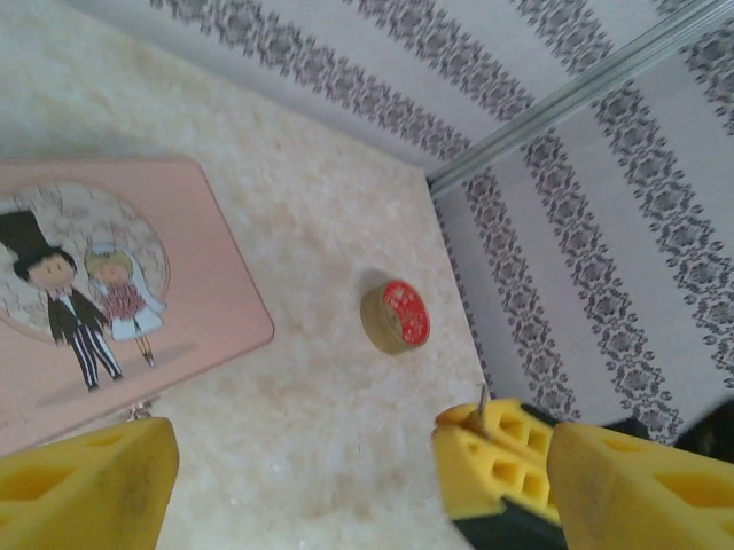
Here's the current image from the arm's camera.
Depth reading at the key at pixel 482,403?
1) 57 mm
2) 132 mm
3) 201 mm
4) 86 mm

3) 201 mm

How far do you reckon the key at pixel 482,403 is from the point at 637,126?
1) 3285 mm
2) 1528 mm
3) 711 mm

3) 711 mm

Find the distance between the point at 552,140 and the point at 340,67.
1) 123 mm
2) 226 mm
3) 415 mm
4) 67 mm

3) 415 mm

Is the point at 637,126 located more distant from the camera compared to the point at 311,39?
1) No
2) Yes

2) Yes

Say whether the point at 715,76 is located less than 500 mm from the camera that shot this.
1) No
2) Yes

1) No

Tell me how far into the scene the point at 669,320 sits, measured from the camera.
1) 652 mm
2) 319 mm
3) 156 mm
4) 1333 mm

1) 652 mm

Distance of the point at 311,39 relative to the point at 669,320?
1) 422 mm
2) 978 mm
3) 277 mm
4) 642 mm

4) 642 mm

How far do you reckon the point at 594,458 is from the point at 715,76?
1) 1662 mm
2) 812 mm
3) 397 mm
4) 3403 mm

2) 812 mm

